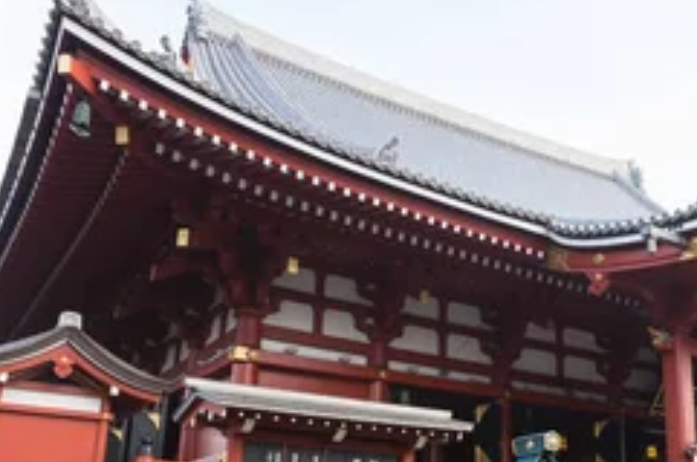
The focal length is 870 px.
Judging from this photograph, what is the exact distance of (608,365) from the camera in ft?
57.5

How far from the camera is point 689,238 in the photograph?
1212 centimetres

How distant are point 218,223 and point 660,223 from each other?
6.65 meters

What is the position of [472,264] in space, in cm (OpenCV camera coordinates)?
(213, 57, 1463)

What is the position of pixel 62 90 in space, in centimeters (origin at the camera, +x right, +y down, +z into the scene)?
(-348, -171, 1196)

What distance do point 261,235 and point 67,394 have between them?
3.96 m

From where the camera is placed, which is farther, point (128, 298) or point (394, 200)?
point (128, 298)

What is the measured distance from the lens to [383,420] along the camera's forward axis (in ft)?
37.7

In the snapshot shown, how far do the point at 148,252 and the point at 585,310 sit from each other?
8.31 meters

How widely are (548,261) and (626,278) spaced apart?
4.30ft

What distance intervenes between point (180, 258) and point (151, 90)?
12.8 ft

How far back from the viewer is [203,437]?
617 inches

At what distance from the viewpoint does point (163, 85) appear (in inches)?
442

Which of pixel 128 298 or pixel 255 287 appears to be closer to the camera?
pixel 255 287

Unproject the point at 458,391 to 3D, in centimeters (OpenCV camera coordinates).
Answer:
(206, 301, 1595)

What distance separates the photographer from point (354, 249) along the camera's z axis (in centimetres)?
1454

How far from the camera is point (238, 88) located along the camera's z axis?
1943 cm

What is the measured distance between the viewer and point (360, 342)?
50.2ft

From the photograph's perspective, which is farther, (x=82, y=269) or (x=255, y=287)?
(x=82, y=269)

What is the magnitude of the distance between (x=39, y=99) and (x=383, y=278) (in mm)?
5920

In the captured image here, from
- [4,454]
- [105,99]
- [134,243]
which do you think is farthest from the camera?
[134,243]

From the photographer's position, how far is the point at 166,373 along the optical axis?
732 inches

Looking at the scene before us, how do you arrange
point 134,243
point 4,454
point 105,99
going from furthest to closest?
1. point 134,243
2. point 4,454
3. point 105,99
